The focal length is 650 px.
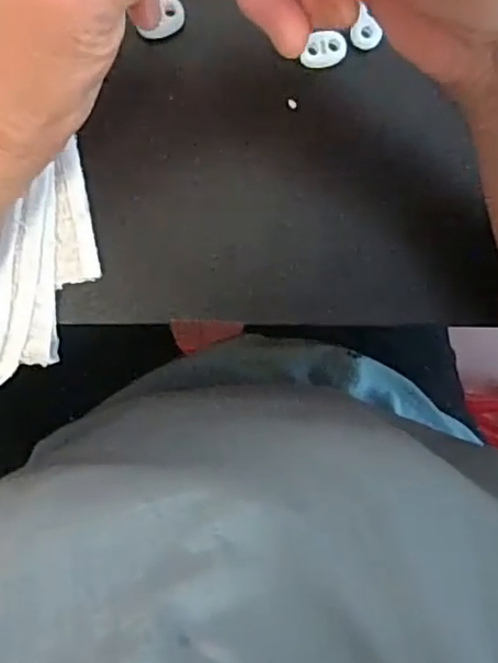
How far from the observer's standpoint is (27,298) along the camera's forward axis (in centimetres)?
28.9

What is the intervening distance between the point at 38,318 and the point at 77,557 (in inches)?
4.19

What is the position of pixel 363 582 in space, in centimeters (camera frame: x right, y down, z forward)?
(4.2, 9.1, 22.9)

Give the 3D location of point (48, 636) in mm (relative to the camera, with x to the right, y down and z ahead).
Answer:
(-72, 110, 231)

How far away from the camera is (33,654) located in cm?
22.5

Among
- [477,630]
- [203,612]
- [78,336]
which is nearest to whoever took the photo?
[477,630]

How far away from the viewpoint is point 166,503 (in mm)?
276

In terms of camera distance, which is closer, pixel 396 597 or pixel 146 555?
pixel 396 597

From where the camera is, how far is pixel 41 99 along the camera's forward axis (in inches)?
7.69

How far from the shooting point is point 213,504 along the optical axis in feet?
0.892

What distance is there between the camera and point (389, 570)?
230 millimetres

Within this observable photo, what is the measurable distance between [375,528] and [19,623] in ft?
0.453

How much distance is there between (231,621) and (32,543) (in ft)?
0.303

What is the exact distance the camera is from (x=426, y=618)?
0.214 m

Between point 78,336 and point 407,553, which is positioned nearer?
point 407,553

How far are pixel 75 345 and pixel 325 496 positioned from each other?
0.334m

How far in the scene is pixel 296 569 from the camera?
23.9 cm

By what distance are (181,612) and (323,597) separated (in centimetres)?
5.2

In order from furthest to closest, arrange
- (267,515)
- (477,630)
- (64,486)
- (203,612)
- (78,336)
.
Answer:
(78,336)
(64,486)
(267,515)
(203,612)
(477,630)

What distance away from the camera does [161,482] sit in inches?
11.43

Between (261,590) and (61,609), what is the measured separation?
7.5 cm

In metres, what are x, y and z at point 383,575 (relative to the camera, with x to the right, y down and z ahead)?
(0.049, 0.089, 0.229)

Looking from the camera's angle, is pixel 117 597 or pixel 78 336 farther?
pixel 78 336
